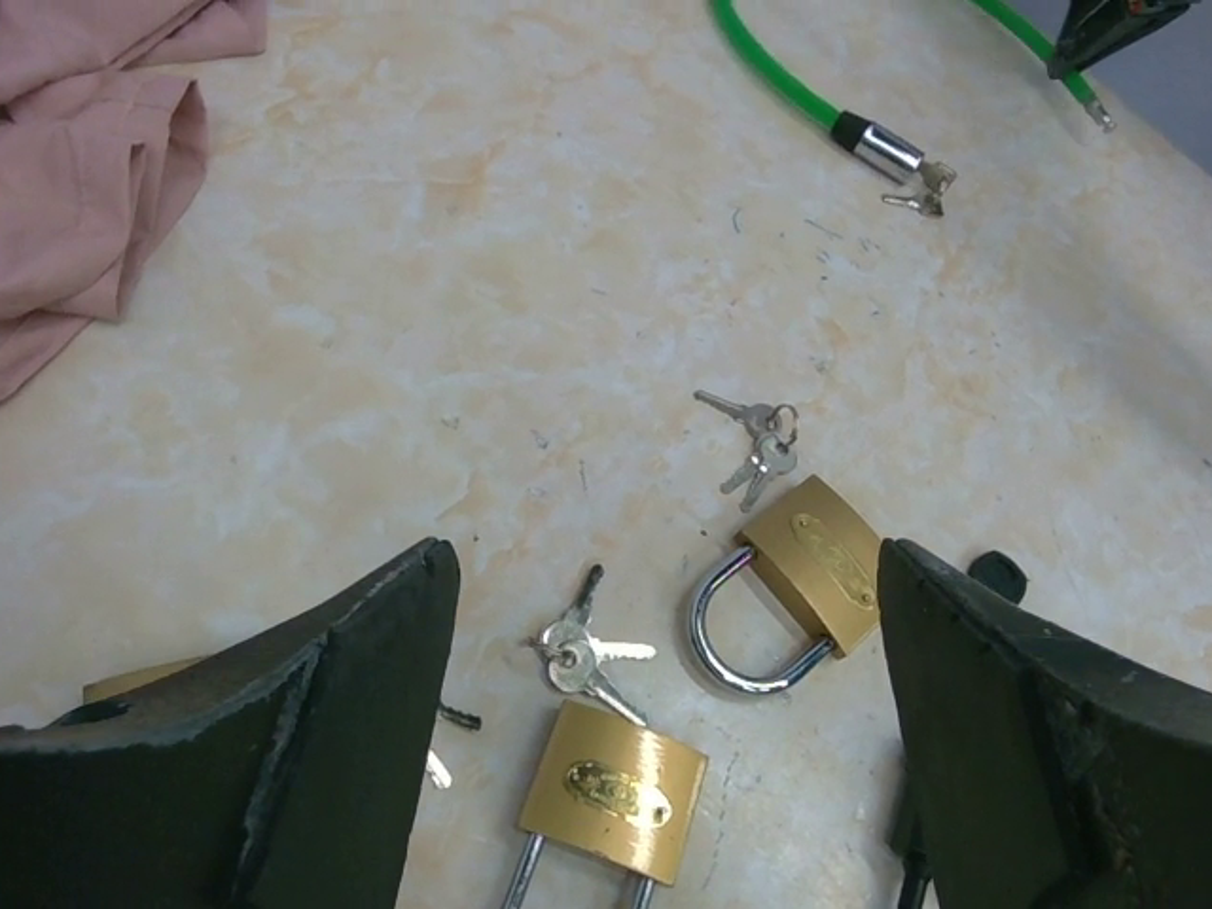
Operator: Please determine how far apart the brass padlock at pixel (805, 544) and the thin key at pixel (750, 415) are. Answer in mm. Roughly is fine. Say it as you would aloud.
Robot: Seventy-five millimetres
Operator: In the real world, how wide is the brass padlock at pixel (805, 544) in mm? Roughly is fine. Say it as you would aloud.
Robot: Sixty-two millimetres
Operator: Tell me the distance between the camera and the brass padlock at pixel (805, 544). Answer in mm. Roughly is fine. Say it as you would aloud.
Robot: Three hundred forty-four millimetres
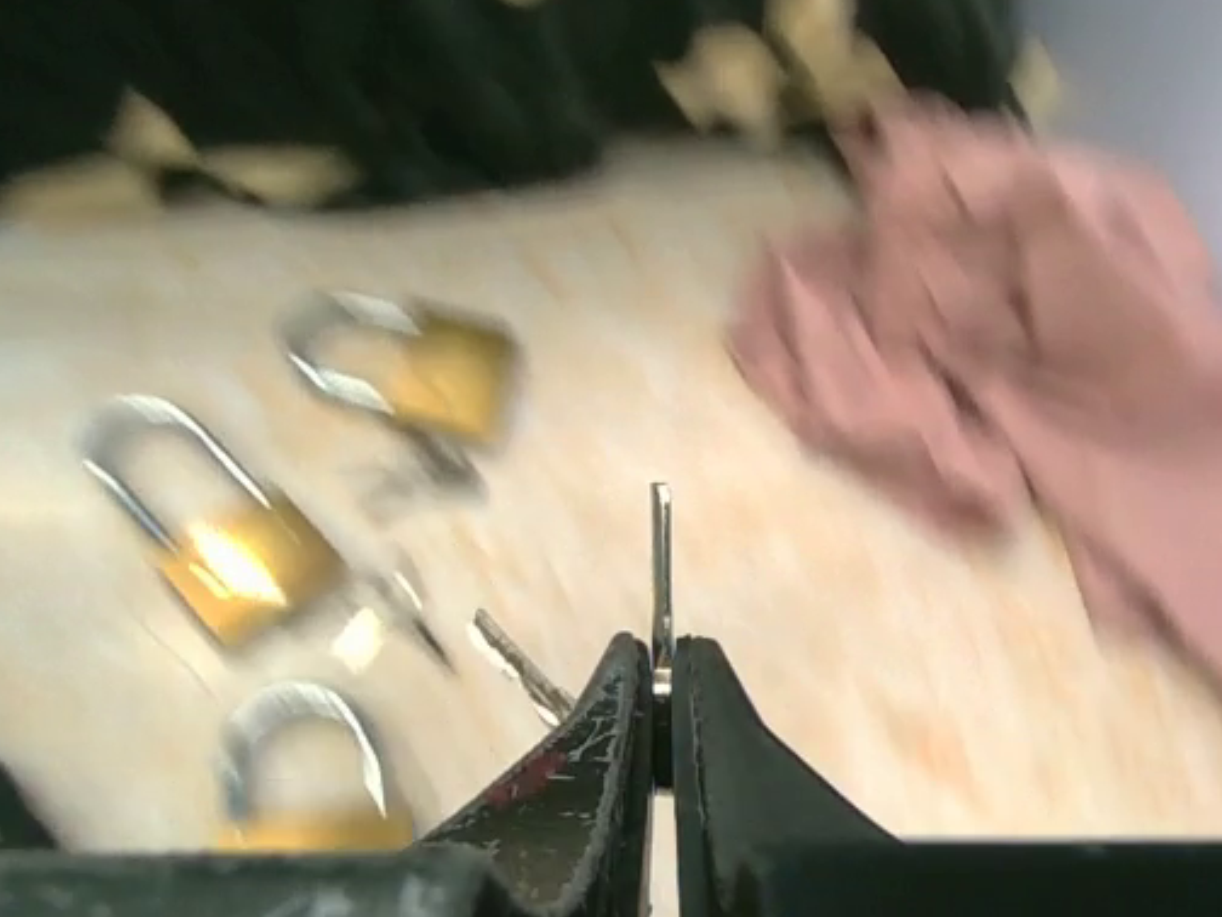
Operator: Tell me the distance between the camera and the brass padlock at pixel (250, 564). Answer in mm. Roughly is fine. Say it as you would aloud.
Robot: Four hundred six millimetres
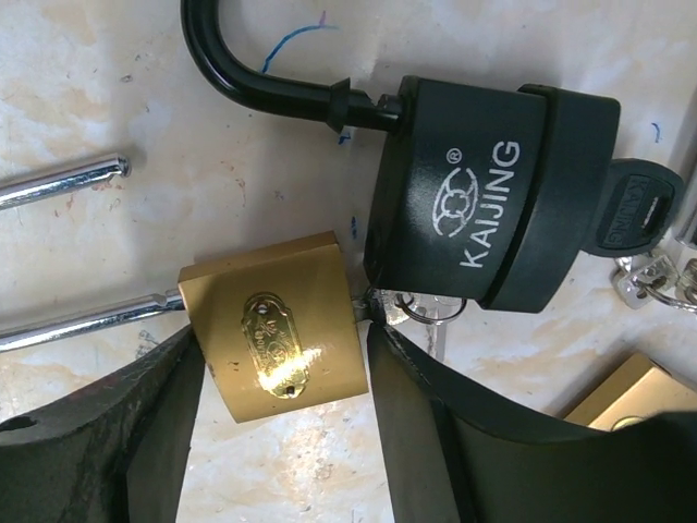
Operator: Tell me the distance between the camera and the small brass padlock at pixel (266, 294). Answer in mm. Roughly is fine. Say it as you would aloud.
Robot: One hundred twenty-nine millimetres
